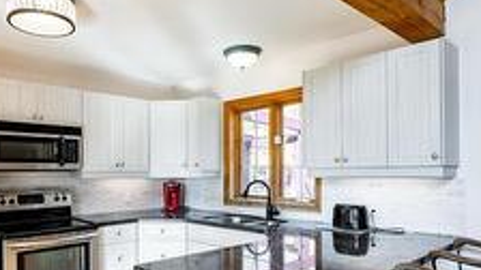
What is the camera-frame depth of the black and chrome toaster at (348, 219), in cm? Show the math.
Edges: (331, 217), (370, 217)
True size across the line of sight ≈ 29.4 cm
Apparent size = 370 − 331 = 39 px
Focal length ≈ 390 px
Depth = focal length × true size ÷ apparent size = 390 × 29.4 ÷ 39 = 294.0 cm
